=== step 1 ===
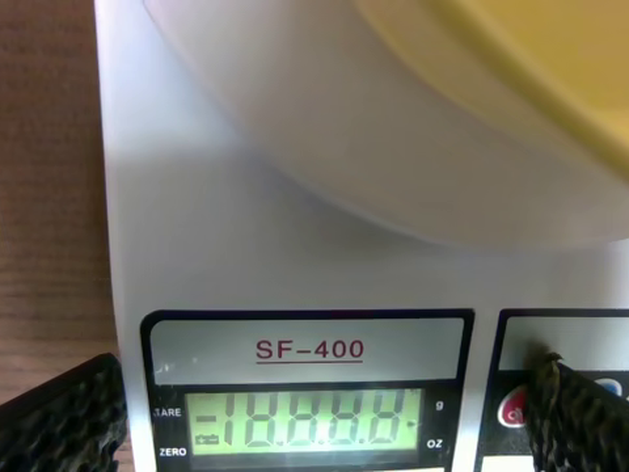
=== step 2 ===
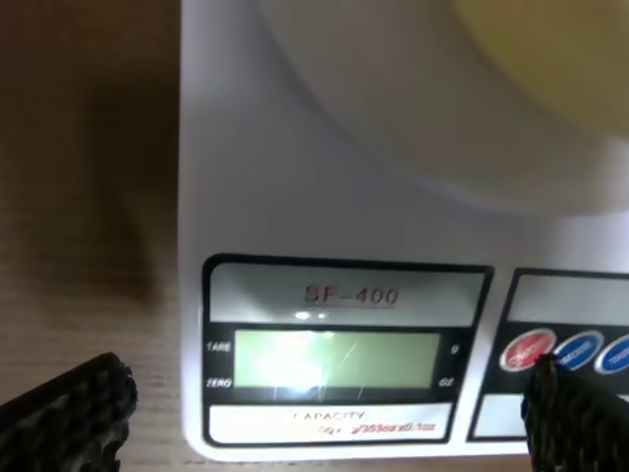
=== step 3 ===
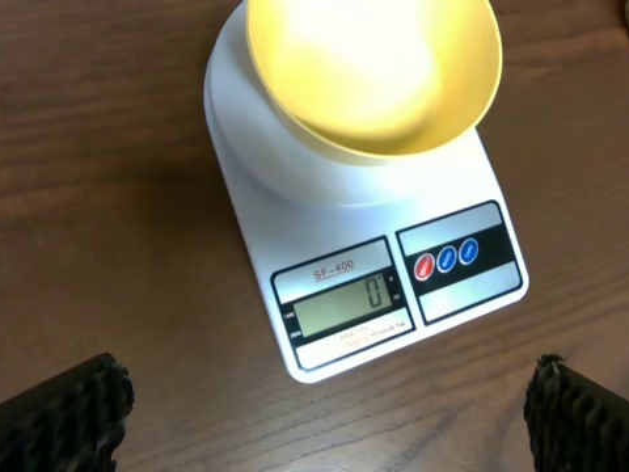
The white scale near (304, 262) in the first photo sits 8.3 cm from the camera.
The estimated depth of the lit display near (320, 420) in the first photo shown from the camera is 9.4 cm.
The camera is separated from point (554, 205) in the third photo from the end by 7.5 cm.
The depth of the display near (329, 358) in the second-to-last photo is 10.5 cm.
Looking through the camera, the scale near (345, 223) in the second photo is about 9.3 cm away.
